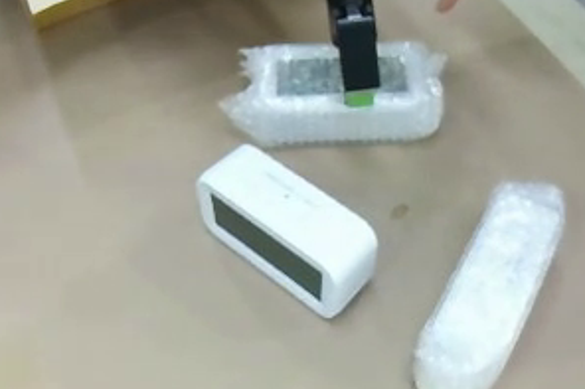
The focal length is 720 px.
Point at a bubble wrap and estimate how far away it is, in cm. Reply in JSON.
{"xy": [475, 326], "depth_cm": 43.1}
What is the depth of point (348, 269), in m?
0.476
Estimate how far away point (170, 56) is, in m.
0.667
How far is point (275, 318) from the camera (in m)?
0.525
